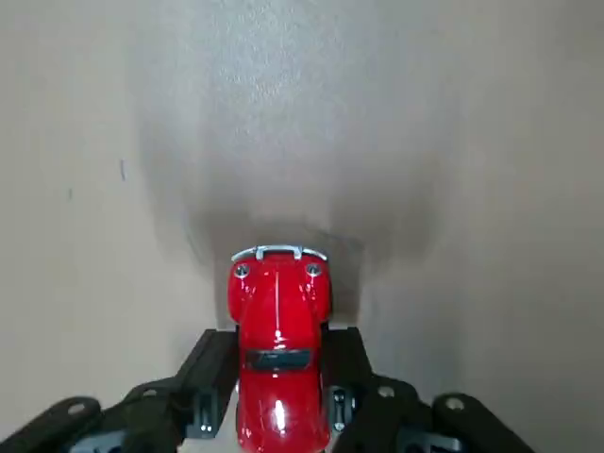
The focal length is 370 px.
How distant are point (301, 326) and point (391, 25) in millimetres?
130

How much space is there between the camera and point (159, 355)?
0.616 ft

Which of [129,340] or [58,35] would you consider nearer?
[58,35]

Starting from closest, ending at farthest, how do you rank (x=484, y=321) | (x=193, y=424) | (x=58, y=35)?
(x=193, y=424) < (x=58, y=35) < (x=484, y=321)

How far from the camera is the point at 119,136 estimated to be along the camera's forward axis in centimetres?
16.5

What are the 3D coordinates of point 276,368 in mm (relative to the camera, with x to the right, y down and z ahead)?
(-10, 49, 129)

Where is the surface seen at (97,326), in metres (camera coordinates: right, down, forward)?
(-0.105, 0.049, 0.184)

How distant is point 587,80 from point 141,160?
0.203 metres

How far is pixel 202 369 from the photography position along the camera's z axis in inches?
4.50

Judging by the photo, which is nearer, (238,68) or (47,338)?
(238,68)

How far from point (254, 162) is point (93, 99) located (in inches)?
3.00

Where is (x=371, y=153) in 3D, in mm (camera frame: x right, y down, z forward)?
(30, -35, 166)

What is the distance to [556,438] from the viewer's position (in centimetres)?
19.8

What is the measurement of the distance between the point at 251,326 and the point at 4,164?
141 millimetres

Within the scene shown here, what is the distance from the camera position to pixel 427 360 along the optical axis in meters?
0.188

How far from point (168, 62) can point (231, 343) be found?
0.122 metres

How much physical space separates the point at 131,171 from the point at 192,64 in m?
0.056

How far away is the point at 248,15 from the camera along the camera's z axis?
0.154m

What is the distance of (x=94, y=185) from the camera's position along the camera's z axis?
0.169 m

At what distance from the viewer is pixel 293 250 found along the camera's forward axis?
15.1 centimetres

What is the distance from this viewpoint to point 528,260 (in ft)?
0.580

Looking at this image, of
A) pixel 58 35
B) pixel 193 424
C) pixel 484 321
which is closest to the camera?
pixel 193 424
